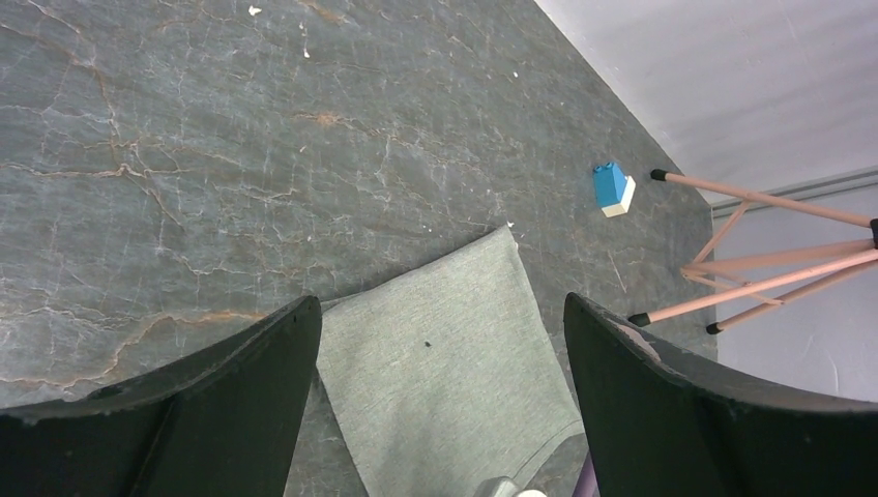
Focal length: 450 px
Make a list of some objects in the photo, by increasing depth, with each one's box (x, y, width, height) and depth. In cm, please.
- gray cloth: [317, 227, 266, 270], 40.4 cm
- blue and white block: [593, 163, 43, 54], 62.3 cm

